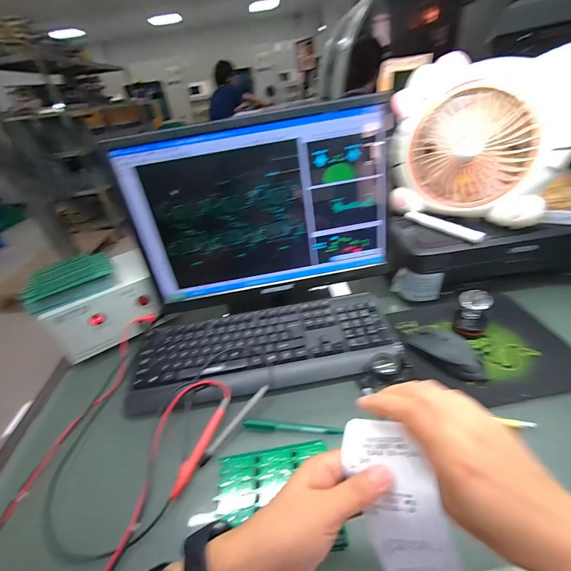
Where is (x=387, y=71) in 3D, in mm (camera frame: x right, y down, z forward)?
(777, -1633, 2224)

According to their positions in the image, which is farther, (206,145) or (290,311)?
(290,311)

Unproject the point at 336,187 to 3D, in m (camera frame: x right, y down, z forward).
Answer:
(0.084, -0.163, 0.483)

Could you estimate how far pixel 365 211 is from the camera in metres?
0.509

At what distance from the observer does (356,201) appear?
49.8cm

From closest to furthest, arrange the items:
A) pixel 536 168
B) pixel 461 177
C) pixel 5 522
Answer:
pixel 5 522 → pixel 536 168 → pixel 461 177

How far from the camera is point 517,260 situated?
0.551 metres

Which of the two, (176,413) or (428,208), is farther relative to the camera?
(428,208)

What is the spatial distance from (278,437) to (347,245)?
1.091ft

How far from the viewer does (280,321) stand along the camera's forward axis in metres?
0.525

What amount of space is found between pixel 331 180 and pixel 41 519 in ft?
1.962

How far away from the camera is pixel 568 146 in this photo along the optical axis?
0.436 m

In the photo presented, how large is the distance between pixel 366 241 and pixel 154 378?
0.426 metres

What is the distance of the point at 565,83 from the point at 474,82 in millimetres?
114

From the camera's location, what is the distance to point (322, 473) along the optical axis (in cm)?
22.4

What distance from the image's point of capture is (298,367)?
1.498ft

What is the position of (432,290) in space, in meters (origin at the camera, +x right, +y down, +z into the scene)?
(0.277, 0.009, 0.550)

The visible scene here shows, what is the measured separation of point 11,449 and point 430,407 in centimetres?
58.6

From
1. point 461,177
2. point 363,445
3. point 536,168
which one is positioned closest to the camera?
point 363,445

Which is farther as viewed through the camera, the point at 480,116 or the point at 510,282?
the point at 510,282

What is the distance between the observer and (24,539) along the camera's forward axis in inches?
13.12

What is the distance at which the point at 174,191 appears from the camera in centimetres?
46.9

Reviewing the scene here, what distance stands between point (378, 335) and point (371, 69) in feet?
6.009
